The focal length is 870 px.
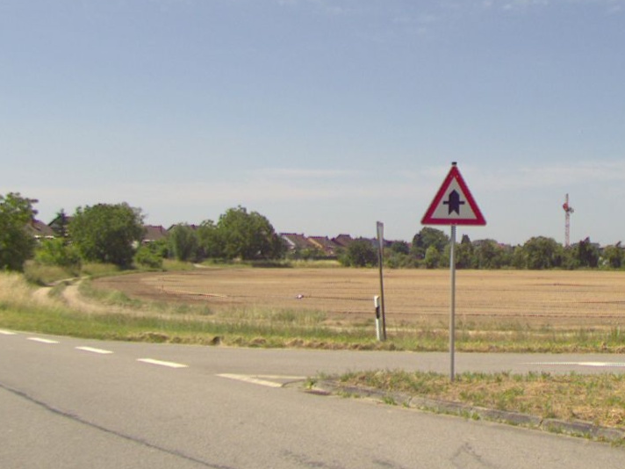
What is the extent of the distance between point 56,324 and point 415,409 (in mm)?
16511

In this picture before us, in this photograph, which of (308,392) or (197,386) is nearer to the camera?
(308,392)

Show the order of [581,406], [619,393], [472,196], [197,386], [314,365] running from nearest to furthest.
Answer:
[581,406], [619,393], [472,196], [197,386], [314,365]

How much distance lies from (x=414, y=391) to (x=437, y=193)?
2.39 meters

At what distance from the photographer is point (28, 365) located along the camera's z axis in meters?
14.4

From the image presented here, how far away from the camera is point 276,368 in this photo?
548 inches

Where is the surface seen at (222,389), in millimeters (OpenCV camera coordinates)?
(-1146, 1940, 11444)

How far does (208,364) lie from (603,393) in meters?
7.08

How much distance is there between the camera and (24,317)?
91.0ft

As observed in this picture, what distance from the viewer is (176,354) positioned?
54.6ft

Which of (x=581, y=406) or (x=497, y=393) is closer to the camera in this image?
(x=581, y=406)

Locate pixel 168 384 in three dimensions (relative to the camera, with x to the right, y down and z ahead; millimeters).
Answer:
(-1910, 1961, 12003)

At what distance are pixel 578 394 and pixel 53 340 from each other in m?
13.8

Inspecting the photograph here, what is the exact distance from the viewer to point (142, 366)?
1431 centimetres

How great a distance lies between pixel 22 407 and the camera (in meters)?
9.97

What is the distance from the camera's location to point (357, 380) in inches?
445

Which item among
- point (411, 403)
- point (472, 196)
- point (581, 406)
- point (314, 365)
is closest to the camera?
point (581, 406)

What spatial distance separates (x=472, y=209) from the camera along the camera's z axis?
10769mm

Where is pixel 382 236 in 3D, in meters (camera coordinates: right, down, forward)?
(1.57, 0.05, 19.02)

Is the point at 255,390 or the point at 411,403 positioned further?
the point at 255,390

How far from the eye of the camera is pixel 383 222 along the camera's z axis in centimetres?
1908

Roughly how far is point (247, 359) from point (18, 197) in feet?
191

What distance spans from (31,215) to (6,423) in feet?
207
